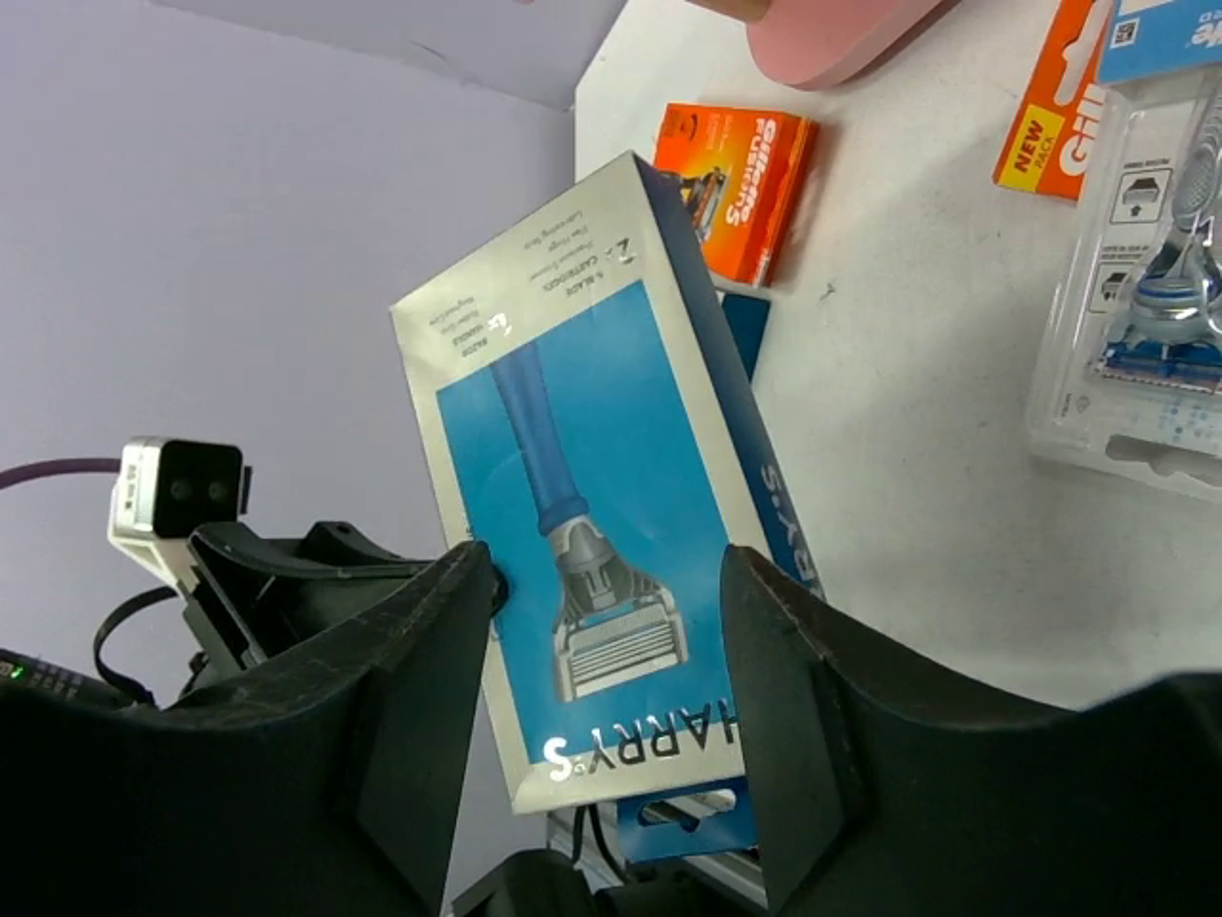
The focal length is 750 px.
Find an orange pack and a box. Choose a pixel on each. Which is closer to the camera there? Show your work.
Orange pack: at (1045, 153), depth ≈ 27.2 cm
Box: at (592, 428), depth ≈ 23.8 cm
Compare the depths: 23.8 < 27.2
Answer: box
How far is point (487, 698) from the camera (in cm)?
25.2
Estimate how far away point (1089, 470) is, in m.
0.267
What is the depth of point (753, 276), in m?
0.453
